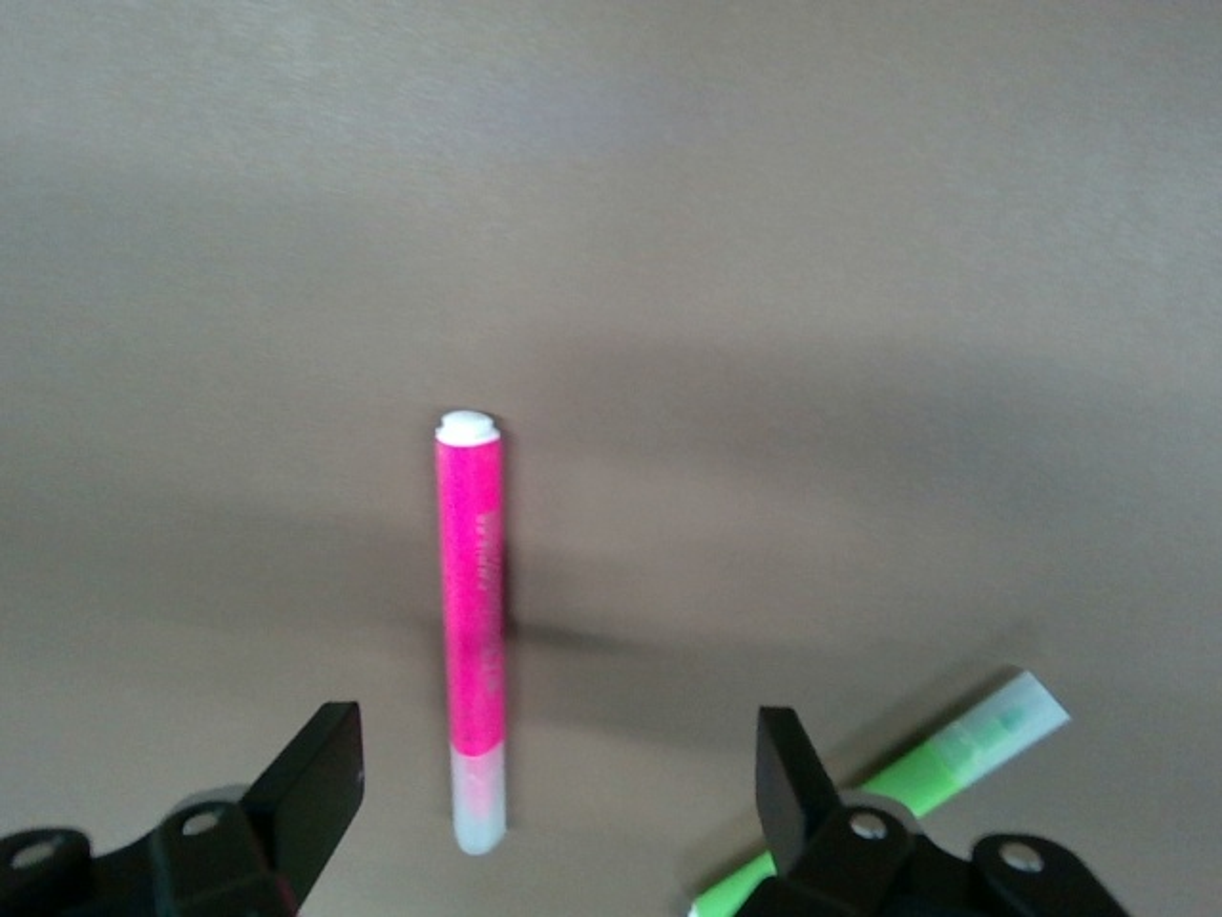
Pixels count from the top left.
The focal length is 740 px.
the magenta-pink pen at pixel 468,438 span across (millimetres) = 15
